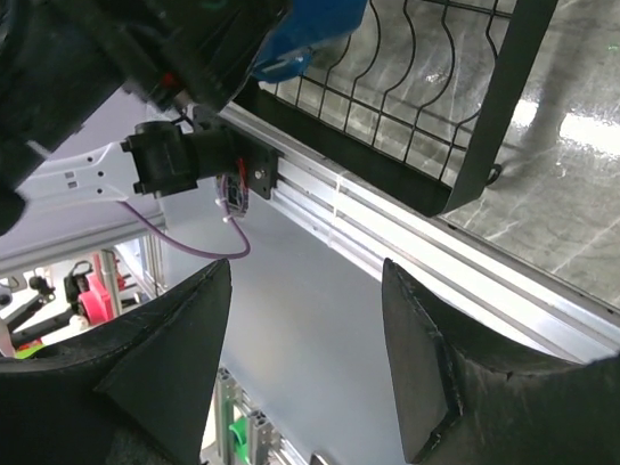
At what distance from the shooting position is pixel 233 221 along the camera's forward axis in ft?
2.165

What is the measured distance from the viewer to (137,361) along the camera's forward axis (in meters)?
0.076

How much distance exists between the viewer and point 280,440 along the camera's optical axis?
771mm

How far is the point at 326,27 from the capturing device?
0.286m

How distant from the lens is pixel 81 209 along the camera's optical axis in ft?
2.582

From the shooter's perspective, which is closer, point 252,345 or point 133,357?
point 133,357

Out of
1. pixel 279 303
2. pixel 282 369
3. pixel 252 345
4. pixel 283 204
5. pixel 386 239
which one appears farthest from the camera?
pixel 252 345

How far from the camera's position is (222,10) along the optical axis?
0.728ft

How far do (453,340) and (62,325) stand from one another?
152.6 centimetres

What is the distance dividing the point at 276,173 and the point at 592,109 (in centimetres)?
35.8

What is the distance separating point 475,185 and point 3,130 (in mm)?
268

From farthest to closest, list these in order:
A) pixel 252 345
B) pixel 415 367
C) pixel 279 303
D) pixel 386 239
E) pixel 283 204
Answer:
pixel 252 345 → pixel 279 303 → pixel 283 204 → pixel 386 239 → pixel 415 367

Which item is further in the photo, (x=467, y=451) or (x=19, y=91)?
(x=19, y=91)

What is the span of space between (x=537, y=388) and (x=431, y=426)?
0.132 feet

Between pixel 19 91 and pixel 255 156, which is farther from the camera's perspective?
pixel 255 156

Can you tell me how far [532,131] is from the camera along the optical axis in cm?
29.8

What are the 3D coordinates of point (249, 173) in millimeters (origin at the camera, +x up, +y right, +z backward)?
(77, -80, -587)

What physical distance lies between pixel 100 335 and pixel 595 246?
0.306 meters

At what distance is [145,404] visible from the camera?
3.14 inches

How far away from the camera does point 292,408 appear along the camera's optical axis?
70.0cm

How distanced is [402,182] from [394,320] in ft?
0.882

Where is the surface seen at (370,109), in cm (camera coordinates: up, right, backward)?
(11.2, 5.6, -40.4)

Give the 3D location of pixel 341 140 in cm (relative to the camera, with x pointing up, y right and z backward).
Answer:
(8.9, 3.1, -43.3)
